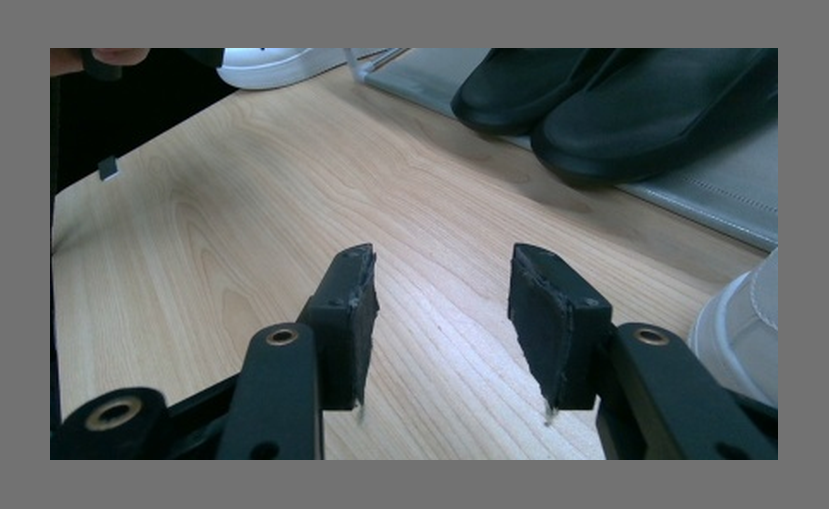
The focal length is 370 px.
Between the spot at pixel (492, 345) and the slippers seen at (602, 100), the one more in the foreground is the spot at pixel (492, 345).
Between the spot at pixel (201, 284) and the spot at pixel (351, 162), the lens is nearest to the spot at pixel (201, 284).
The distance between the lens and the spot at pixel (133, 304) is 29.6 centimetres.
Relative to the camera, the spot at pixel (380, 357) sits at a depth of 21.9 centimetres.
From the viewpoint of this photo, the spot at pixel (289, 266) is 28.0 centimetres away.
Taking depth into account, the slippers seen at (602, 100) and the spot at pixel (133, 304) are 38.6 centimetres apart.
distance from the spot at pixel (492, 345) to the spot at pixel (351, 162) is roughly 21.6 centimetres
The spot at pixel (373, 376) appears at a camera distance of 21.3 centimetres.
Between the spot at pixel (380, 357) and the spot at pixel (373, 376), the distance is 1.2 centimetres.
